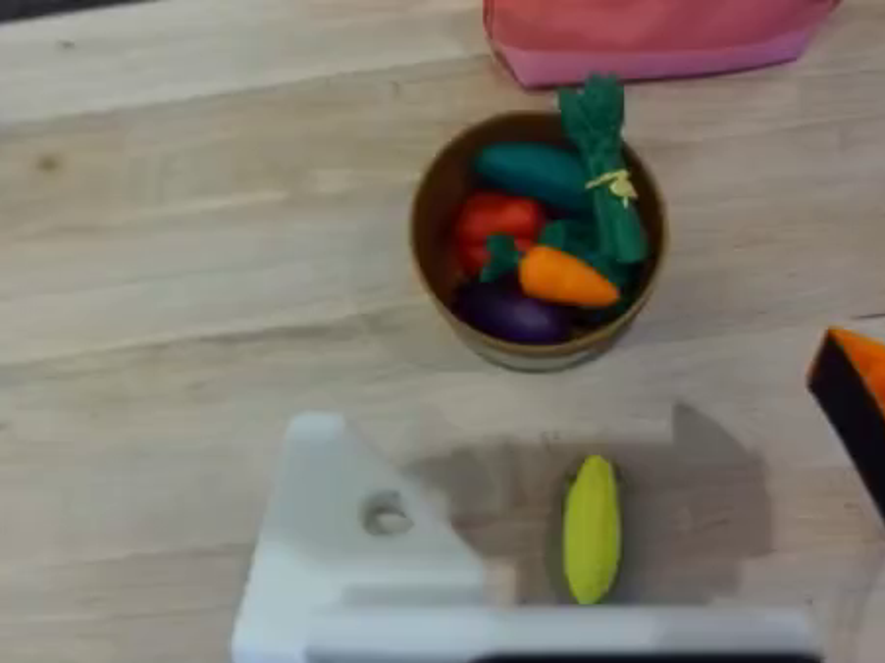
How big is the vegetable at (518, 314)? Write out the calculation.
Real size ~ 7.1 cm
Opposite edges: (458, 296), (569, 330)
Size in the image = sqrt((569 - 458)**2 + (330 - 296)**2) = 116 px
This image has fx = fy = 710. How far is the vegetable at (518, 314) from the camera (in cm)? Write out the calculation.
Depth = focal length * real size / size in the image = 710 * 7.1 / 116 = 43.5 cm
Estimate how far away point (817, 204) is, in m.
0.51
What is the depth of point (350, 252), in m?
0.52
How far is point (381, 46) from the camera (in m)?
0.58
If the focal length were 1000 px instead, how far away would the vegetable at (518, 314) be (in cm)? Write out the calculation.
Depth = focal length * real size / size in the image = 1000 * 7.1 / 116 = 61.2 cm
